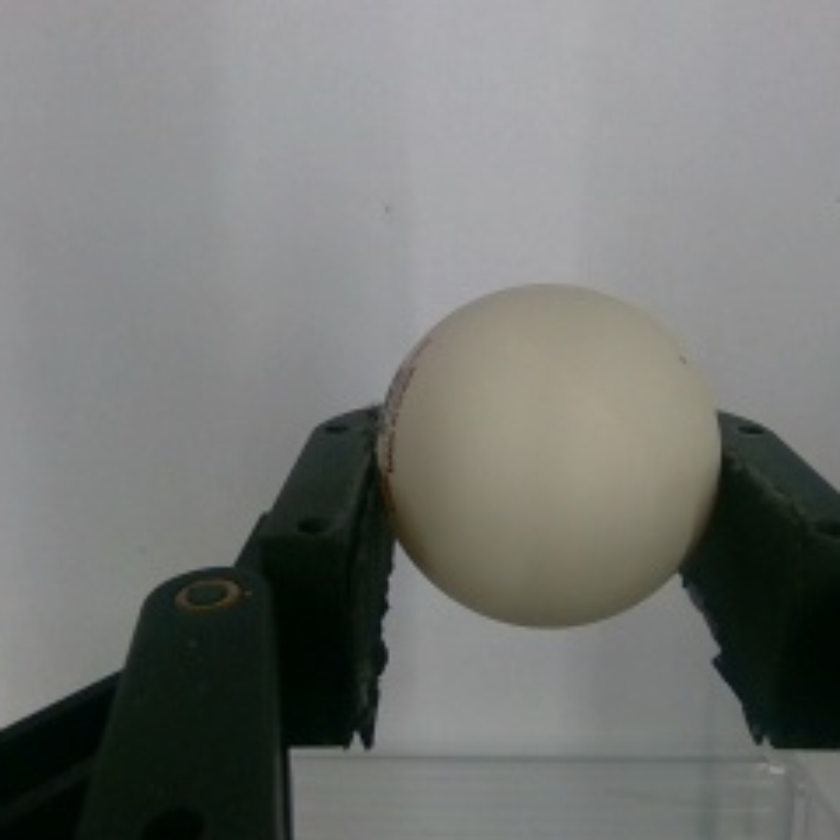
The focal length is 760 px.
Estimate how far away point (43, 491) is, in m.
0.233
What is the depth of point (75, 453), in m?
0.231
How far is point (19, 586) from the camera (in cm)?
24.0
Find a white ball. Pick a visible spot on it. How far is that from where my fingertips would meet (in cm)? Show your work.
Where the fingertips would meet: pixel (534, 470), depth ≈ 11.4 cm
White ball: pixel (547, 446), depth ≈ 7.0 cm
Forward = object depth - fingertip depth = 7.0 - 11.4 = -4.4 cm
Right of the fingertips ≈ -0.2 cm
Down from the fingertips ≈ -0.5 cm
Straight-line distance = √(forward² + right² + down²) = √((-4.4)² + (-0.2)² + (-0.5)²) = 4.4 cm
